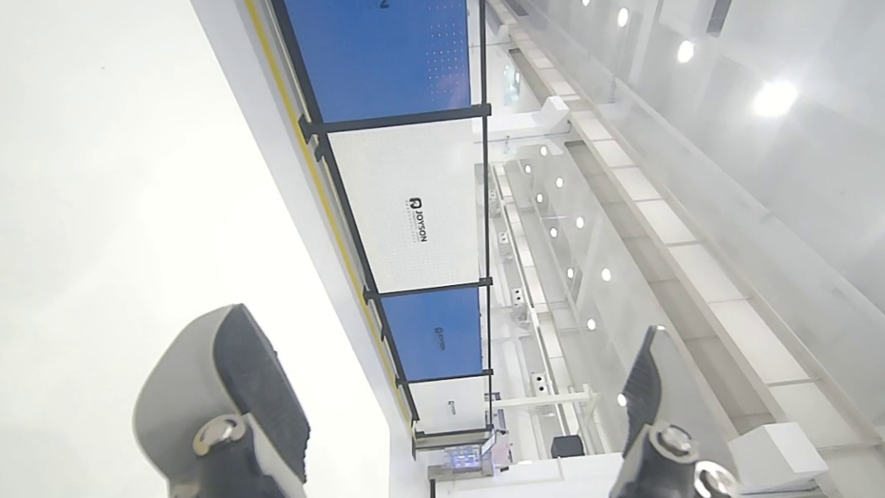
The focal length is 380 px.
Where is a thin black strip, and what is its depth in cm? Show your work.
Position in the image: (483, 109)
Edge pixels: (302, 129), (490, 109)
Span in pixels = √((490 − 302)² + (129 − 109)²) = 189 px
Physical span ≈ 96.7 cm
Distance from the camera = focal length × physical span / span in pixels = 380 × 96.7 / 189 = 194.4 cm
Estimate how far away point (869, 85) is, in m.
2.614
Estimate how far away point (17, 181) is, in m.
0.180
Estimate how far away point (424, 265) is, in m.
2.665
